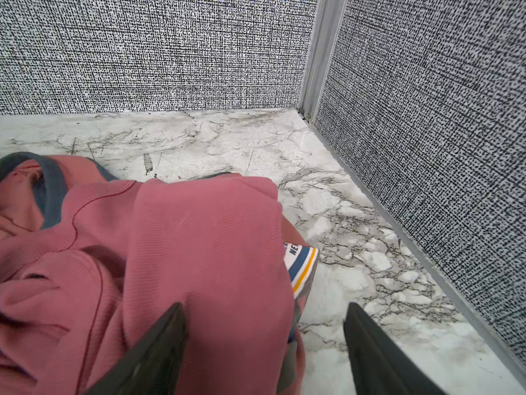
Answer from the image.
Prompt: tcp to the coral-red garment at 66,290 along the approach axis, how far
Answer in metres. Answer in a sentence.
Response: That'd be 0.028 m.

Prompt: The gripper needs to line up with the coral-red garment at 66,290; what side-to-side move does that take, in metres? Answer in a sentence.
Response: It's 0.113 m to the left.

